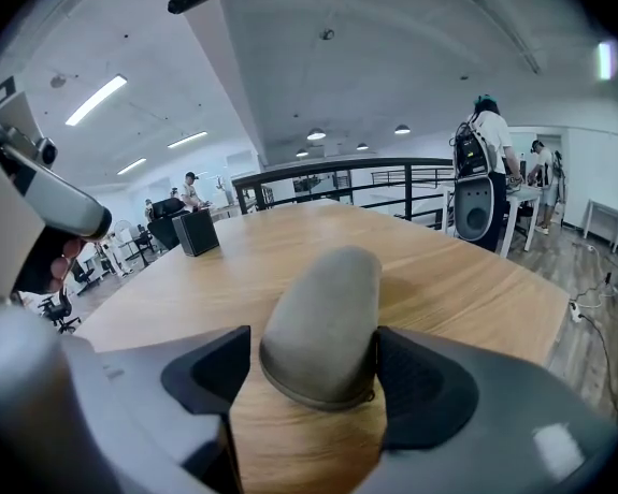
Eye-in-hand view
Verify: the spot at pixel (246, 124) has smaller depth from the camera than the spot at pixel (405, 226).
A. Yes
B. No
B. No
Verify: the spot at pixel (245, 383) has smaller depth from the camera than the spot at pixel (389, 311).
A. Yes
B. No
A. Yes
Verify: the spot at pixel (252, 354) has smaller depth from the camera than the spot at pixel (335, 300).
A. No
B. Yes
A. No
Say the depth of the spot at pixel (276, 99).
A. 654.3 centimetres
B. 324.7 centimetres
B. 324.7 centimetres
